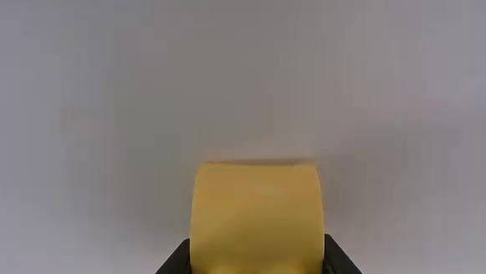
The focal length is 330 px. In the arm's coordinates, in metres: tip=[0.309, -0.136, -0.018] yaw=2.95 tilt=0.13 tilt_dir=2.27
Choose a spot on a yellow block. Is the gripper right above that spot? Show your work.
Yellow block: pixel (257, 218)
Going straight down, the gripper lands at: (256, 256)
Gap right in the image: about -0.001 m
Gap up in the image: about 0.024 m
Image right, in the arm's axes = (cos(yaw), sin(yaw)) = (cos(2.95), sin(2.95)) = (-0.982, 0.190)
Image up, in the arm's axes = (-sin(yaw), cos(yaw)) = (-0.190, -0.982)
Move = gap right * image right + gap up * image up = -0.001 * (-0.982, 0.190) + 0.024 * (-0.190, -0.982) = (-0.004, -0.024) m
Goal = tip + move = (0.309, -0.136) + (-0.004, -0.024) = (0.305, -0.160) m
Length of the move = sqrt((-0.004)^2 + (-0.024)^2) = 0.024 m
Lined up (within 0.02 m)? 0.024 >= 0.02, so no
